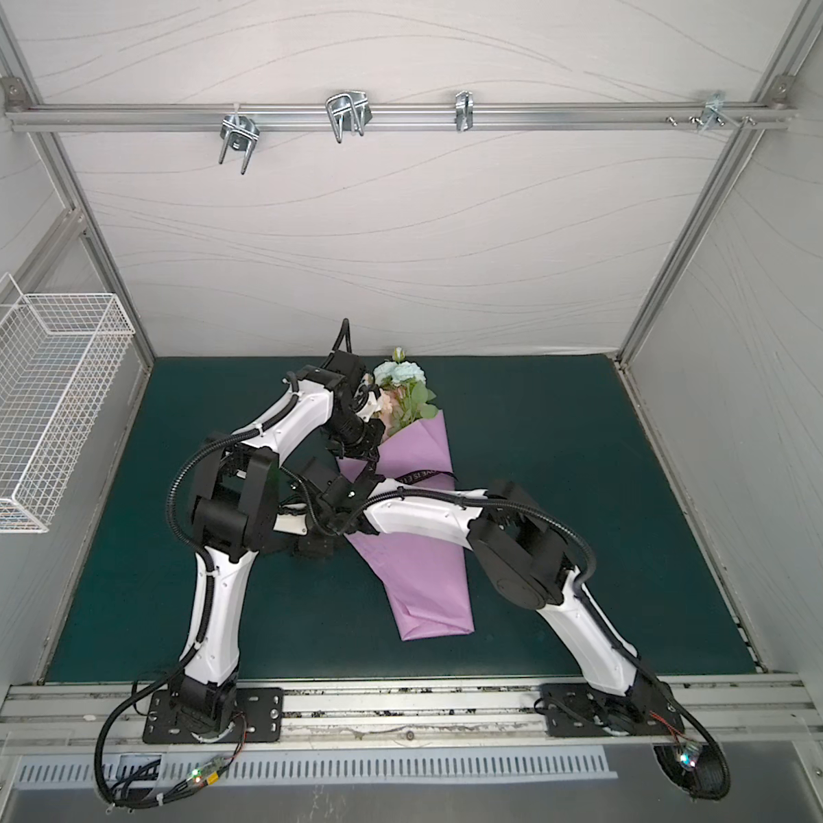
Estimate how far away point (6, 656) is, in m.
0.771
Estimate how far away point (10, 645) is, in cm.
78.0
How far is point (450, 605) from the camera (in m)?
0.839
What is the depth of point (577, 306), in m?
1.172
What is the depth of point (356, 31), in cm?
75.1
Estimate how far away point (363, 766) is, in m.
0.713
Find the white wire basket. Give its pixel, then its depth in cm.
(18, 429), 70.6 cm
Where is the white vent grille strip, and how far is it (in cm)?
(241, 769), 71.2 cm
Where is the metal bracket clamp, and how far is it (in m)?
(464, 116), 0.801 m
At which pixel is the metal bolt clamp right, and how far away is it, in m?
(712, 108), 0.783 m
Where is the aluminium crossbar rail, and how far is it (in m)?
(23, 117), 0.789 m
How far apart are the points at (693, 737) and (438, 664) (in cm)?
37.4
